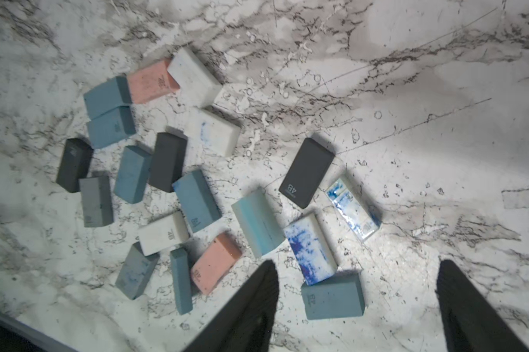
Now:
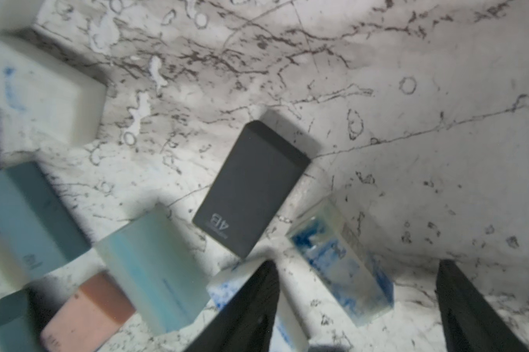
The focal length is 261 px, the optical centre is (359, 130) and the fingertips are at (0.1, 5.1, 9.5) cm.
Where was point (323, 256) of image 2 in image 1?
[342, 201]
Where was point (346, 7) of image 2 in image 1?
[348, 83]
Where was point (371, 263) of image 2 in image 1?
[368, 209]
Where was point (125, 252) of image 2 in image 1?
[246, 208]
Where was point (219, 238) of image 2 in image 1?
[291, 198]
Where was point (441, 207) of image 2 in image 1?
[401, 175]
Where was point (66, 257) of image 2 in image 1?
[212, 220]
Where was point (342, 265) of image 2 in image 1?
[352, 205]
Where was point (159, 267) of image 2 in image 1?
[260, 217]
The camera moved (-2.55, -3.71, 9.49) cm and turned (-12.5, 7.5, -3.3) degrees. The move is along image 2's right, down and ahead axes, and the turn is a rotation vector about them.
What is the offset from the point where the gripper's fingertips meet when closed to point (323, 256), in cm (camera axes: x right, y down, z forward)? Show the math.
Match in image 1: (342, 201)
Lens distortion: small
Without the rotation = (342, 201) rotated by (12.5, -7.5, 3.3) degrees = (306, 141)
Disparity in y = 141 - 256 = -115 px
Pixels from centre = 141 - 130 = 11 px
Depth = (focal length * move down - pixels from centre * move ahead) / disparity = (261 * (-3.71) - 11 * 9.49) / (-115) = (-968.31 - 104.39) / (-115) = -1072.7 / (-115) = 9.3 cm
Right of the camera ~ -1.3 cm
Down from the camera ~ 4.2 cm
From the fingertips = (right, down, depth) - fingertips = (-1.3, 4.2, 9.3) - (0.1, 5.1, 9.5) = (-1.4, -0.9, -0.2) cm
Between the fingers? yes
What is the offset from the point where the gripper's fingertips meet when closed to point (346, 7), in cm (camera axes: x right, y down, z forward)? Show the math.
Match in image 1: (348, 83)
Lens distortion: small
Without the rotation = (348, 83) rotated by (12.5, -7.5, 3.3) degrees = (316, 18)
Disparity in x = 316 - 346 = -30 px
Pixels from centre = 316 - 359 = -43 px
Depth = (focal length * move right - pixels from centre * move ahead) / disparity = (261 * (-2.55) - (-43) * 9.49) / (-30) = (-665.55 - (-408.07)) / (-30) = -257.48 / (-30) = 8.6 cm
Right of the camera ~ -0.4 cm
Down from the camera ~ -3.8 cm
From the fingertips = (right, down, depth) - fingertips = (-0.4, -3.8, 8.6) - (0.1, 5.1, 9.5) = (-0.5, -8.9, -0.9) cm
Between the fingers? no
